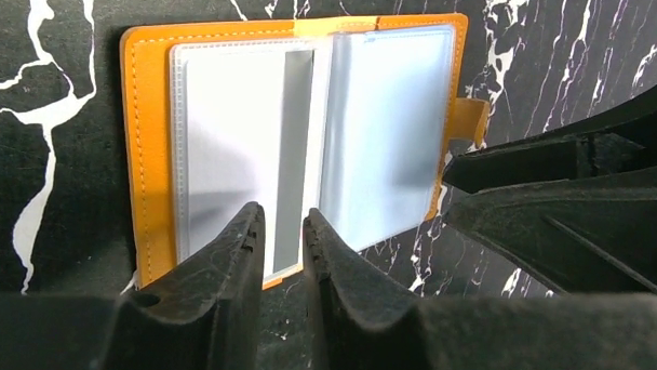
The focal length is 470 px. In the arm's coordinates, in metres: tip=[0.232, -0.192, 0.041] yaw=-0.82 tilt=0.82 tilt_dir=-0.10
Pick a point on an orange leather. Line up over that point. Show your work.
Orange leather: pixel (149, 41)
Where the gripper would land: (250, 194)
Gap right in the image ≈ -0.029 m
Gap up in the image ≈ 0.053 m
Image right, in the arm's axes = (cos(yaw), sin(yaw)) = (cos(-0.82), sin(-0.82)) = (0.682, -0.731)
Image up, in the arm's axes = (-sin(yaw), cos(yaw)) = (0.731, 0.682)
Move = gap right · image right + gap up · image up = -0.029 · (0.682, -0.731) + 0.053 · (0.731, 0.682) = (0.019, 0.057) m
Target = tip + move = (0.232, -0.192) + (0.019, 0.057) = (0.251, -0.135) m
Length of the move = √(0.019² + 0.057²) = 0.060 m
Lined up before moving (within 0.02 m)? 0.060 ≥ 0.02, so no
